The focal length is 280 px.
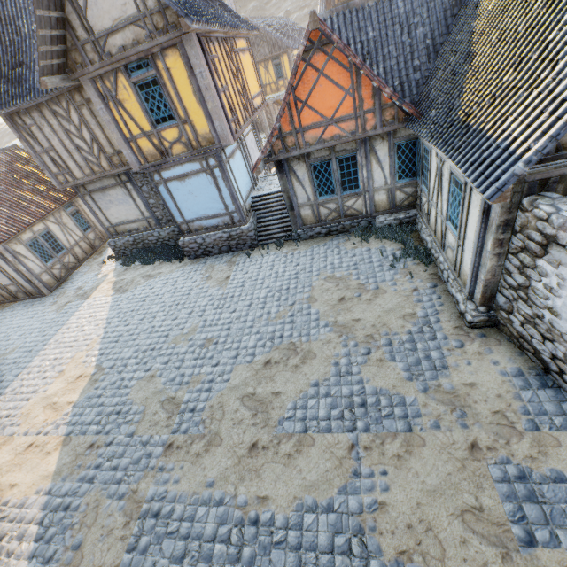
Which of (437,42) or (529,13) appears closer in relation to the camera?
(529,13)

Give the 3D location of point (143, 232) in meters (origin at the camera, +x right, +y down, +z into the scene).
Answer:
(-7.00, -2.55, 14.22)

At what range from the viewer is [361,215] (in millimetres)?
10617

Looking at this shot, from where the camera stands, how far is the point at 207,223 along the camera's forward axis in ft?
38.7

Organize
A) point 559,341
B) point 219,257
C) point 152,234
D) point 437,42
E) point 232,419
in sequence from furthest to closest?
point 152,234
point 219,257
point 437,42
point 232,419
point 559,341

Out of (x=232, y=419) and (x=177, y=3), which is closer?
(x=232, y=419)

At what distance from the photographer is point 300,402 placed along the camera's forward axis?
6.25 meters

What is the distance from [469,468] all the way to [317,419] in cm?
264

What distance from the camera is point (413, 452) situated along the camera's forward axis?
16.4 ft

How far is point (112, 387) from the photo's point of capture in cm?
812

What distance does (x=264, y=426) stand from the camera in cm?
607

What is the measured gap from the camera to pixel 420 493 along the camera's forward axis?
4551mm

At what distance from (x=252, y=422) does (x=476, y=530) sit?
4.08 m

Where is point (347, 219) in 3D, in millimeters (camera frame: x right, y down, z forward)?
(2441, -2441, 10773)

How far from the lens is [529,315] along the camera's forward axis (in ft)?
17.3

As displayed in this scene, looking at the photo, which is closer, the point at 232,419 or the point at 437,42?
the point at 232,419

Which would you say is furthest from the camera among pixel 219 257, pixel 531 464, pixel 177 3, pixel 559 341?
pixel 219 257

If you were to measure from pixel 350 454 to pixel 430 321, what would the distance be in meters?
3.68

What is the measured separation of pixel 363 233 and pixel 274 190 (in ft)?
15.3

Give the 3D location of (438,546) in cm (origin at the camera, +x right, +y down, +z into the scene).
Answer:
(221, 376, 406)

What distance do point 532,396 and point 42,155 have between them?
17.4 m

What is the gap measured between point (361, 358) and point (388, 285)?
2.60 m

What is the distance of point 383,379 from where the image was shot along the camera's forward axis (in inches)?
242
